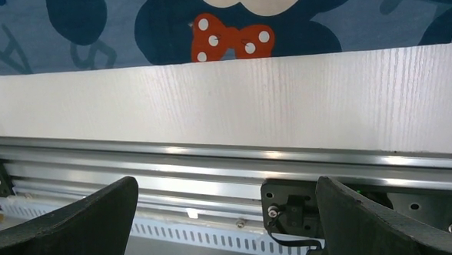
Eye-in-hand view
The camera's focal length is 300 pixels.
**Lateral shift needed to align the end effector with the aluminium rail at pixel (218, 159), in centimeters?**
The left-right offset of the aluminium rail at pixel (218, 159) with respect to the end effector is 1.3cm to the left.

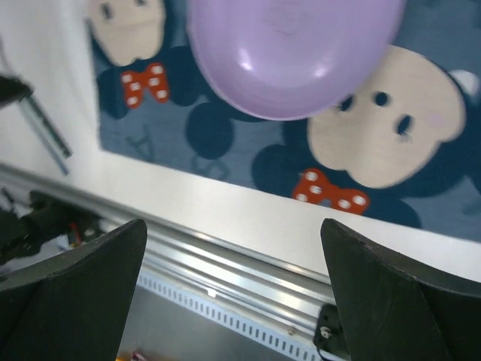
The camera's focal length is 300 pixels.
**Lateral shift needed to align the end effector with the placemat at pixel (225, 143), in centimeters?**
The left-right offset of the placemat at pixel (225, 143) with respect to the end effector is 1.4cm to the left.

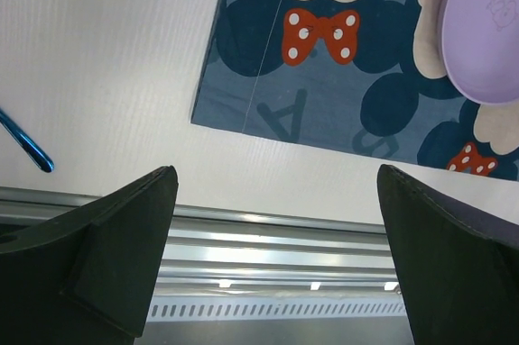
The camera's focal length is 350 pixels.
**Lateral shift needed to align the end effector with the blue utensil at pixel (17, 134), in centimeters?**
The left-right offset of the blue utensil at pixel (17, 134) with respect to the end effector is 21.1cm to the left.

